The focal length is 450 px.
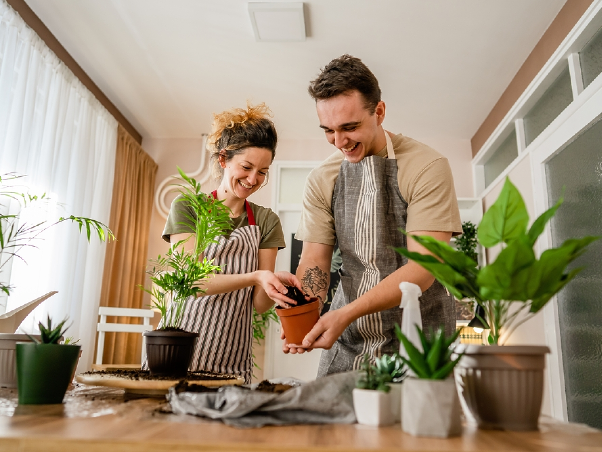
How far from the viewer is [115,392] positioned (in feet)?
3.24

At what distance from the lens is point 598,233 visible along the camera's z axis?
2.20 meters

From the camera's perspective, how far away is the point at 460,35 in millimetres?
3008

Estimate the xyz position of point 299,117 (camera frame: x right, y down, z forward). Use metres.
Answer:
(-0.01, -1.00, 4.21)

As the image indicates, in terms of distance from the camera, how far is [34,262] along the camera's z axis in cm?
287

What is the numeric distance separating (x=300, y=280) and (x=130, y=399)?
73 cm

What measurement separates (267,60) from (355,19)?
76cm

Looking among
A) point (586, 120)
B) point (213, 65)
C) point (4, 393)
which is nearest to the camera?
point (4, 393)

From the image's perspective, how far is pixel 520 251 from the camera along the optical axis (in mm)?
587

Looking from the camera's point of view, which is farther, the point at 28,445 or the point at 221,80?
the point at 221,80

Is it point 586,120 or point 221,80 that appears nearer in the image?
point 586,120

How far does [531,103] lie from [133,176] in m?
3.37

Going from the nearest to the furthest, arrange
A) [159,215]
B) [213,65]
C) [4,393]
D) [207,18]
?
[4,393] → [207,18] → [213,65] → [159,215]

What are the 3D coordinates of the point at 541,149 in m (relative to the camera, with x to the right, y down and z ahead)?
(1.56, -0.50, 2.93)

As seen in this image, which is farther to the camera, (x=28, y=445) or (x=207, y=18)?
(x=207, y=18)

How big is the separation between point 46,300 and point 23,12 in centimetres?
183

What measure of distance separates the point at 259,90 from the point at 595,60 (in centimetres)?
239

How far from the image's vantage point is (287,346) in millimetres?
1120

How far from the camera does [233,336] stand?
1605mm

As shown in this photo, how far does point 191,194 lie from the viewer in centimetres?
117

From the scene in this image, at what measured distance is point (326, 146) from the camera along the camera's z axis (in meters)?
4.63

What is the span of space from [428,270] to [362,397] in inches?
8.3

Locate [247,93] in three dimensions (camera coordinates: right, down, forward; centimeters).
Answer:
(-46, -112, 388)
